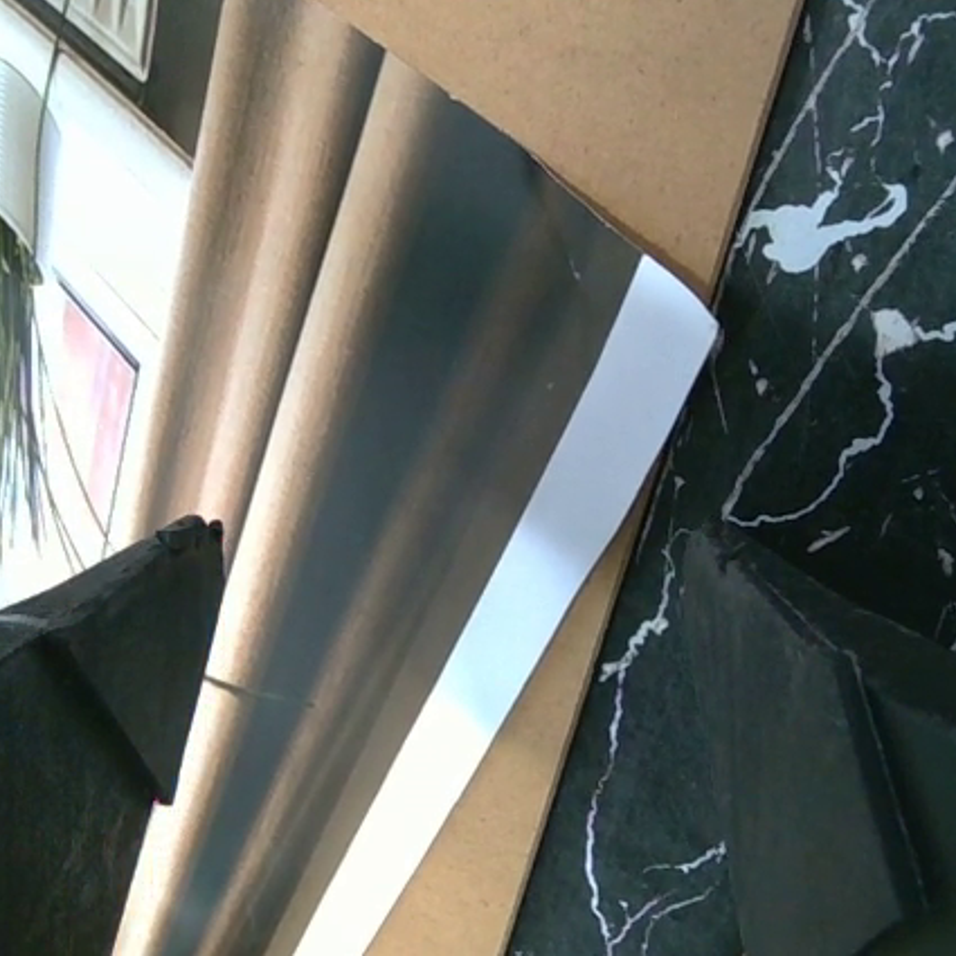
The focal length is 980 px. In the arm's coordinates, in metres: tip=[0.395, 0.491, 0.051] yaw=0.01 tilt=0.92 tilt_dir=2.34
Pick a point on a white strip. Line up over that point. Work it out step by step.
White strip: pixel (657, 347)
Where the gripper would land: (550, 500)
Offset right in the picture ≈ 0.020 m
Offset up in the picture ≈ 0.029 m
Picture right, in the arm's axes = (cos(yaw), sin(yaw)) = (cos(0.01), sin(0.01)) = (1.000, 0.010)
Picture up, in the arm's axes = (-sin(yaw), cos(yaw)) = (-0.010, 1.000)
Move = offset right × picture right + offset up × picture up = 0.020 × (1.000, 0.010) + 0.029 × (-0.010, 1.000) = (0.020, 0.029) m
Target = tip + move = (0.395, 0.491) + (0.020, 0.029) = (0.415, 0.520) m
Distance to move = √(0.020² + 0.029²) = 0.035 m
Lined up to begin with (within 0.02 m)? 0.035 ≥ 0.02, so no
